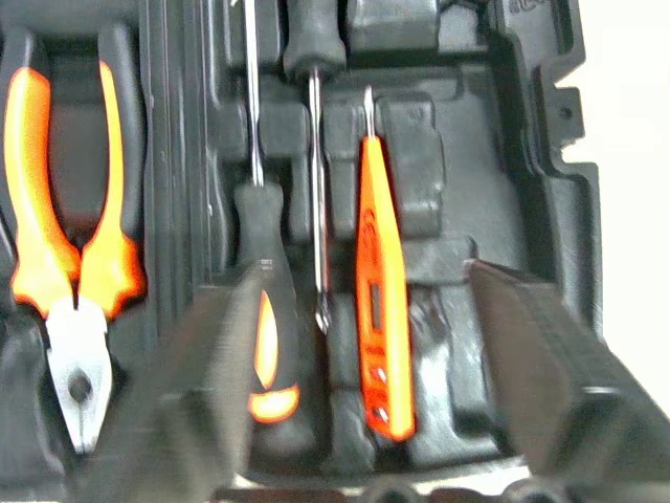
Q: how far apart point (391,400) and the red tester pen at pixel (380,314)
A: 1.1 inches
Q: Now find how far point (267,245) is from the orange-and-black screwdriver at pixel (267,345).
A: 1.3 inches
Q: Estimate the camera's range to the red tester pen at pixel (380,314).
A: 5.5 inches
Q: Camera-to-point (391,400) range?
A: 5.3 inches
